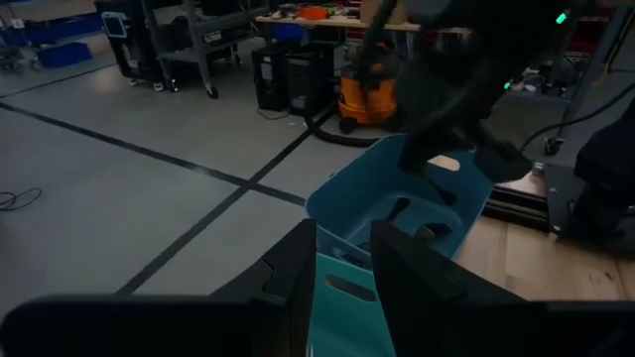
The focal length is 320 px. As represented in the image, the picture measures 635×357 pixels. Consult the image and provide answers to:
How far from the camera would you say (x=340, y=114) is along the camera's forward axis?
2716 millimetres

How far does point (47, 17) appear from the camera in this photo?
4.37 meters

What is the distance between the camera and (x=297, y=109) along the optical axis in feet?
9.47

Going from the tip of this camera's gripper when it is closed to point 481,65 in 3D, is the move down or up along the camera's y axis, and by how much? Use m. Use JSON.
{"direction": "up", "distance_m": 0.116}

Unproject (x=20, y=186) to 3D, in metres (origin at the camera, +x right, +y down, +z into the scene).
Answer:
(-2.035, 0.035, 2.160)

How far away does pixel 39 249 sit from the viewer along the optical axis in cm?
168.3

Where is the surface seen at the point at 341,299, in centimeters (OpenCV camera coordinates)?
(2.4, 12.9, 35.0)

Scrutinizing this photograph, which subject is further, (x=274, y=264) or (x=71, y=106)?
(x=71, y=106)

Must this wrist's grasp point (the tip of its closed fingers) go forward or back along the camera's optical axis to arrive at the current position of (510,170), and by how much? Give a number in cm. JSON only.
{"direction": "forward", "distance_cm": 15.8}

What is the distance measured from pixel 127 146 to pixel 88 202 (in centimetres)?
73.3

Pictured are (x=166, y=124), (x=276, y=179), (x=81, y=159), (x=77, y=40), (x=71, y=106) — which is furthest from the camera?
(x=77, y=40)

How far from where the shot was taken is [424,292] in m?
0.07

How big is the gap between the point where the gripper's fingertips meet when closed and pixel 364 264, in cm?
24.9

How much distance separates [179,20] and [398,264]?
4117 millimetres

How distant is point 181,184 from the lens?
83.64 inches

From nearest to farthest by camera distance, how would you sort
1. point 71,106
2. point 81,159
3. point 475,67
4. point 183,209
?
point 475,67 < point 183,209 < point 81,159 < point 71,106

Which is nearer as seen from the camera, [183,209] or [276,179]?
[183,209]

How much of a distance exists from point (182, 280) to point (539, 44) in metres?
1.59

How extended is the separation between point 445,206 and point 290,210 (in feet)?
4.52

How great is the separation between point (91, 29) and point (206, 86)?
119.29 inches

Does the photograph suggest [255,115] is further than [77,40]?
No

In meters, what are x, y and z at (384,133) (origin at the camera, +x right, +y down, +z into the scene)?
(0.530, -0.395, 2.626)

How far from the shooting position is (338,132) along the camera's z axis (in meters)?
2.63

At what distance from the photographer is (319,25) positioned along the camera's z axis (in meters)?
2.61

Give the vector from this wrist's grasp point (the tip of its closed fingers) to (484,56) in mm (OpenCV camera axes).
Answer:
(127, -124, 155)

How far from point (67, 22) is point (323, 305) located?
19.917 feet

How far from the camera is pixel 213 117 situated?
116.52 inches
